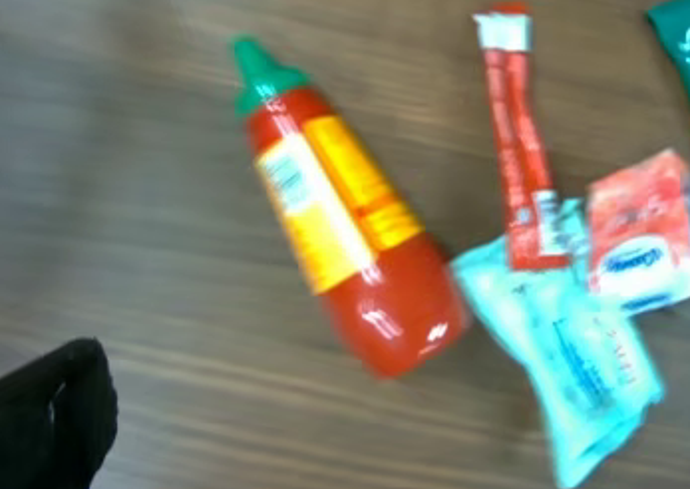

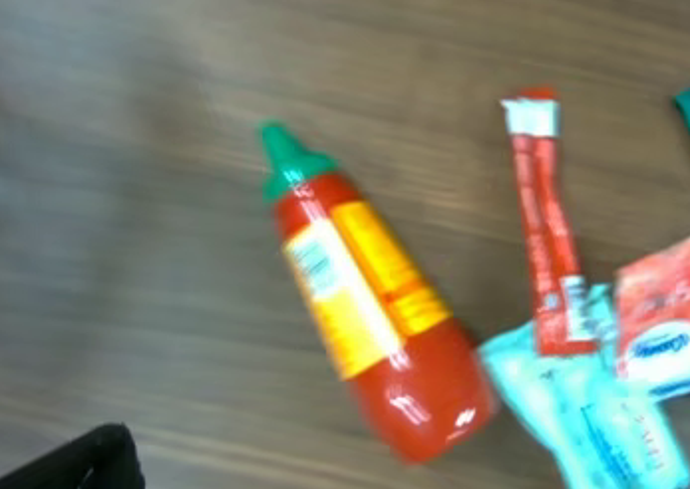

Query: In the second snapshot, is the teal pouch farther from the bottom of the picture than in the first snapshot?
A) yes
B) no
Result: B
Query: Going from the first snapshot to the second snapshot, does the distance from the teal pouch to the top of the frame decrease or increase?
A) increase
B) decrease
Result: A
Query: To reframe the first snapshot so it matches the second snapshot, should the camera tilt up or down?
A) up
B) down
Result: A
